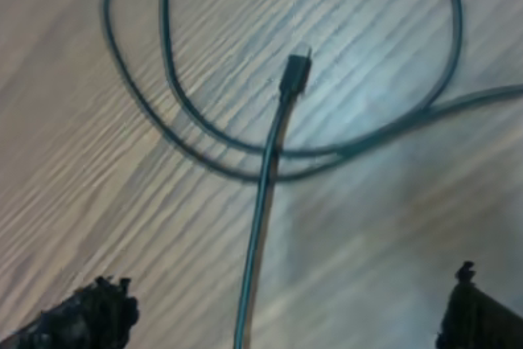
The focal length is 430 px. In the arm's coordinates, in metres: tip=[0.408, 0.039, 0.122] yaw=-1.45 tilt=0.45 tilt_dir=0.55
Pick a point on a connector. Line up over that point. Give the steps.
Connector: pixel (296, 76)
Going straight down, the gripper lands at: (342, 209)
Gap right in the image ≈ -0.024 m
Gap up in the image ≈ 0.069 m
Image right, in the arm's axes = (cos(yaw), sin(yaw)) = (cos(-1.45), sin(-1.45)) = (0.121, -0.993)
Image up, in the arm's axes = (-sin(yaw), cos(yaw)) = (0.993, 0.121)
Move = gap right × image right + gap up × image up = -0.024 × (0.121, -0.993) + 0.069 × (0.993, 0.121) = (0.066, 0.032) m
Target = tip + move = (0.408, 0.039) + (0.066, 0.032) = (0.474, 0.071) m
Length of the move = √(0.066² + 0.032²) = 0.073 m
Lined up already (within 0.02 m)? 0.073 ≥ 0.02, so no
